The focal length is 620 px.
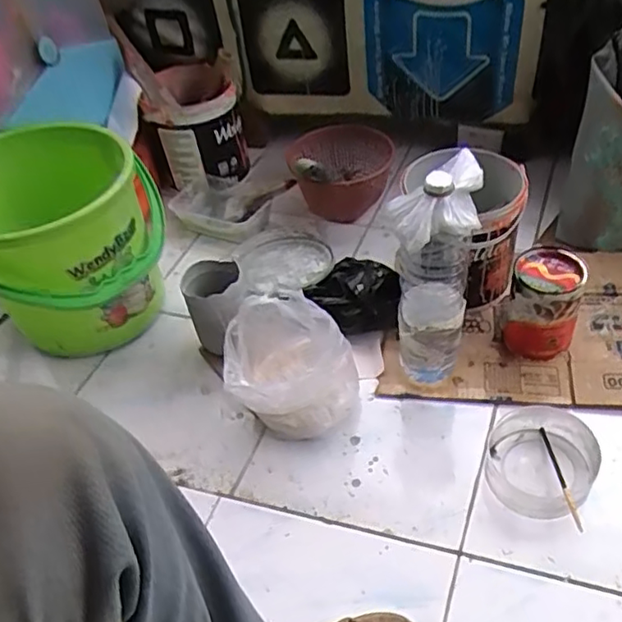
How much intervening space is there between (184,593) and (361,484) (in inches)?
17.13

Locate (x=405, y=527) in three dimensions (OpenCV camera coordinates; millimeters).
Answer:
(117, 269, 742)

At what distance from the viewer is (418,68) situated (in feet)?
4.266

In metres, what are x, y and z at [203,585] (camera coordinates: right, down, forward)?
(-0.073, 0.187, 0.415)

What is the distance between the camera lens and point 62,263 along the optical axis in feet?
2.966

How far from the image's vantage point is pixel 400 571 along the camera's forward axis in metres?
0.660

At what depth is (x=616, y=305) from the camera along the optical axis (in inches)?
37.72

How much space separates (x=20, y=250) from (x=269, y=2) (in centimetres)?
87.7

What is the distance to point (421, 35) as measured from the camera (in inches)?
50.70

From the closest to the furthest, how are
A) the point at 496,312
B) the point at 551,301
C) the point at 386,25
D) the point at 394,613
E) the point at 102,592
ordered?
the point at 102,592
the point at 394,613
the point at 551,301
the point at 496,312
the point at 386,25

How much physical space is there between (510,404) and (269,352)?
1.152 feet

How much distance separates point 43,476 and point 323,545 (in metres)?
0.468

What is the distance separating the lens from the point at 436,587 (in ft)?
2.102

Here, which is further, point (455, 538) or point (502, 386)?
point (502, 386)

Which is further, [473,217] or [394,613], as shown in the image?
[473,217]

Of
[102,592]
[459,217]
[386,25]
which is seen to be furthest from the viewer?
[386,25]

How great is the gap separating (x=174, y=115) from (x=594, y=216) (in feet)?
2.647

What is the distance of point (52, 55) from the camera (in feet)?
4.151

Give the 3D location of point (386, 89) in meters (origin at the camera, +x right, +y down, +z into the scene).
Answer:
(0.167, -0.467, 1.380)

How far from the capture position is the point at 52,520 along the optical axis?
0.302 m

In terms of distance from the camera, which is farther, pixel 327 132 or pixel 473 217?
pixel 327 132

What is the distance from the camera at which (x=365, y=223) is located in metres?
1.246

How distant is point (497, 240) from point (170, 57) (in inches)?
42.65
